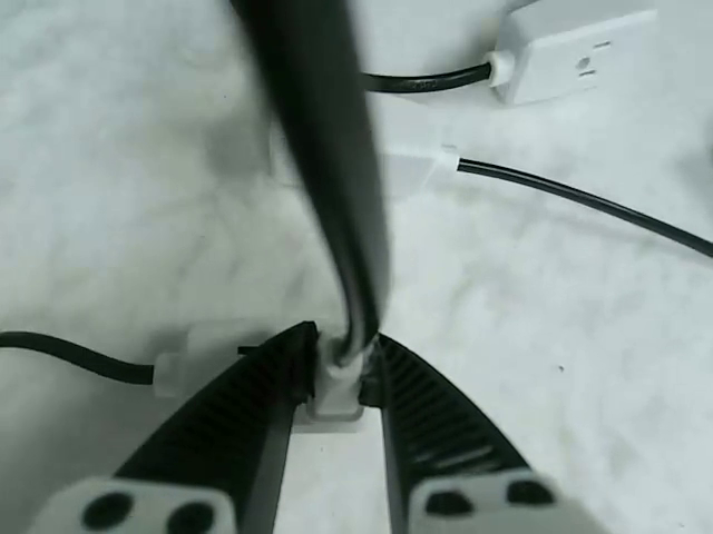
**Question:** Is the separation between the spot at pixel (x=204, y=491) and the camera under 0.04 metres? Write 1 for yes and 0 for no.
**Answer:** 0

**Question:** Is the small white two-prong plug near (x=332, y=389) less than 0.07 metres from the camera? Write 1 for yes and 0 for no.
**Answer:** 0

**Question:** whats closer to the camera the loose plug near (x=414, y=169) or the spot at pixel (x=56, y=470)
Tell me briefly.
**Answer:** The spot at pixel (x=56, y=470).

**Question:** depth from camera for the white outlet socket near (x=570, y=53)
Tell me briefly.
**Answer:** Somewhere near 0.169 metres.

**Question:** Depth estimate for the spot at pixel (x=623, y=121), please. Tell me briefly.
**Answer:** 0.183 metres.

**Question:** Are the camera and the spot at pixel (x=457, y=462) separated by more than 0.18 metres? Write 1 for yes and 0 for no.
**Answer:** 0

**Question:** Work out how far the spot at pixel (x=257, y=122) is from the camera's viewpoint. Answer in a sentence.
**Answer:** Its depth is about 0.173 metres.

